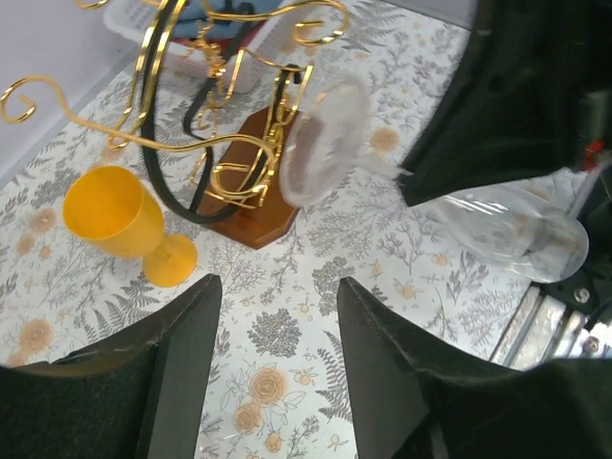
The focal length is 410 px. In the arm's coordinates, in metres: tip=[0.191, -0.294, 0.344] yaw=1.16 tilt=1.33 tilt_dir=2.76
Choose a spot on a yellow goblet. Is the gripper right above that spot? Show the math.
Yellow goblet: pixel (109, 210)
Where the gripper would land: (315, 380)
Gap right in the picture ≈ -0.212 m
Gap up in the picture ≈ 0.167 m
Picture right, in the arm's axes = (cos(yaw), sin(yaw)) = (cos(1.16), sin(1.16)) = (0.399, 0.917)
Picture up, in the arm's axes = (-sin(yaw), cos(yaw)) = (-0.917, 0.399)
Move = gap right * picture right + gap up * picture up = -0.212 * (0.399, 0.917) + 0.167 * (-0.917, 0.399) = (-0.238, -0.128) m
Goal = tip + move = (0.191, -0.294) + (-0.238, -0.128) = (-0.047, -0.422) m
Distance to move = sqrt((-0.238)^2 + (-0.128)^2) = 0.270 m
Lined up (within 0.02 m)? 0.270 >= 0.02, so no
